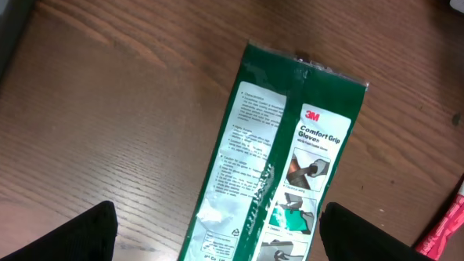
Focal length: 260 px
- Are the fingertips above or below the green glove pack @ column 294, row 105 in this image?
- Below.
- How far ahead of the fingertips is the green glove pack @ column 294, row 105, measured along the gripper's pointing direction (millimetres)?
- Approx. 175 mm.
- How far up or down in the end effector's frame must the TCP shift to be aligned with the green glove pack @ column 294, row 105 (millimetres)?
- Down 24 mm.
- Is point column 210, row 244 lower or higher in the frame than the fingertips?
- Lower.
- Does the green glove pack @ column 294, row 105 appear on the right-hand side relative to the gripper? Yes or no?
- yes
